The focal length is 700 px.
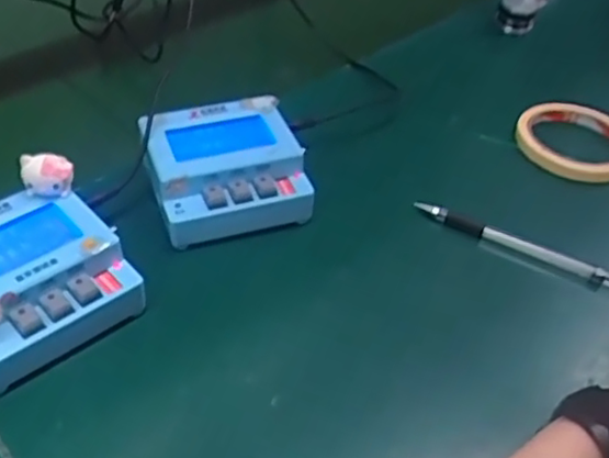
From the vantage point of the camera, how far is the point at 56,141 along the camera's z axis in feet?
2.126

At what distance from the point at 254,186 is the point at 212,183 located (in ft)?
0.093

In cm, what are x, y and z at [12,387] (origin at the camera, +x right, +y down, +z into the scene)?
(-16.0, 8.7, 38.3)

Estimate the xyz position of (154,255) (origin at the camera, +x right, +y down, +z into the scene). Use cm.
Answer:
(-9.9, 1.7, 46.2)

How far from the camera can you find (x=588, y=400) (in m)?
0.341

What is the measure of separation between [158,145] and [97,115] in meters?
0.209

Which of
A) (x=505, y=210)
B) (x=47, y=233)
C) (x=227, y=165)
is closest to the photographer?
(x=47, y=233)

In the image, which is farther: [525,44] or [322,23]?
[322,23]

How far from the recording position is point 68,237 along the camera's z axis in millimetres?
412

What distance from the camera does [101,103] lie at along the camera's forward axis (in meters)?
0.663

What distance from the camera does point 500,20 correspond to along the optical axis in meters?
0.739

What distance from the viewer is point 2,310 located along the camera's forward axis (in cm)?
37.4

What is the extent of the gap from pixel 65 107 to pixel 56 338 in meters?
0.318

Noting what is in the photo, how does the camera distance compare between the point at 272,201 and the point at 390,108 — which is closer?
the point at 272,201

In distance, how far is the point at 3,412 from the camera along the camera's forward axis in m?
0.375

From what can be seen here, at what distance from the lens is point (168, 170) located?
1.524ft

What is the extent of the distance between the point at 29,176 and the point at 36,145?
0.240 meters

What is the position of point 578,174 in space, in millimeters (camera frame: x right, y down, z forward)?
(213, -43, 551)

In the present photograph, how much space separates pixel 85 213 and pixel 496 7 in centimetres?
50.1

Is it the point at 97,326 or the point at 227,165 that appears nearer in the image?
the point at 97,326

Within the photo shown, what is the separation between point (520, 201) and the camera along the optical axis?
0.700 m

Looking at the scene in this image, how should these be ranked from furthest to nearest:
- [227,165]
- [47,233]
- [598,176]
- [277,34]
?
[277,34] > [598,176] > [227,165] > [47,233]

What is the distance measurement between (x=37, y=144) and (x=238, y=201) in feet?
0.899
